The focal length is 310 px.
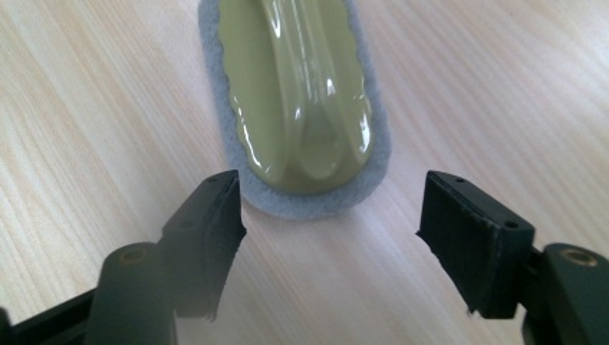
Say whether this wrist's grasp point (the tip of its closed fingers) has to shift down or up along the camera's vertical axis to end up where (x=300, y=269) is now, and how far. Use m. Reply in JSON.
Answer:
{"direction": "down", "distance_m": 0.045}

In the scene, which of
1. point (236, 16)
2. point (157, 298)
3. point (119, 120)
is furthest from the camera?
point (119, 120)

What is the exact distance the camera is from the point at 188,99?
17.1cm

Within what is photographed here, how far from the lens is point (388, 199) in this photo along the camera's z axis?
0.17m

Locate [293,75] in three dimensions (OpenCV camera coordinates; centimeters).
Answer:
(-0.4, -3.8, 12.4)

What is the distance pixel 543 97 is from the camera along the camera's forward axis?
18.2 centimetres

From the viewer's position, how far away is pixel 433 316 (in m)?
0.16

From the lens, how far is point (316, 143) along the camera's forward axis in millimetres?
128

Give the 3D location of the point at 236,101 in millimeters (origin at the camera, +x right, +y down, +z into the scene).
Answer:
(-32, -33, 147)

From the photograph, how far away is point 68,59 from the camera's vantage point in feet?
0.56

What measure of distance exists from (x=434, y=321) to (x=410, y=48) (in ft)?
0.50

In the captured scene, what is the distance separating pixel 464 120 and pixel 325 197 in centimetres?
9.7

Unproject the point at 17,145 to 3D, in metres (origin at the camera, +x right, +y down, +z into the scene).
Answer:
(-0.151, -0.014, 0.164)

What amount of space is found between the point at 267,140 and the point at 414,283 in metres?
0.11

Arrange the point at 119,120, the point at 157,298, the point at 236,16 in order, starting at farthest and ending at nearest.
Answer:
the point at 119,120 > the point at 236,16 > the point at 157,298

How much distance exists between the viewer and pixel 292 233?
16.6 centimetres

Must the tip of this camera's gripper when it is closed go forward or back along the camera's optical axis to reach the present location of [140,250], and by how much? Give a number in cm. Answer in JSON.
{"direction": "back", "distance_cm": 4.7}

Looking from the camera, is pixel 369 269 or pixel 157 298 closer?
pixel 157 298

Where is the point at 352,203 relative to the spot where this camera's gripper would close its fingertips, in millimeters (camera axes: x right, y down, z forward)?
(14, 8, 36)

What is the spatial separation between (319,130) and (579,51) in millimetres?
179

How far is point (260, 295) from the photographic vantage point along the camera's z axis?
0.531ft

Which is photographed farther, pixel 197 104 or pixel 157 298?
pixel 197 104

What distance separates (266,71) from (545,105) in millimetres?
164

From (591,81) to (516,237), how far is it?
18.4 cm

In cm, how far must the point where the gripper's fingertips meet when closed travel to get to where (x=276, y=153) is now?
3.5

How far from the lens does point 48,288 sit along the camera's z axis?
157 mm
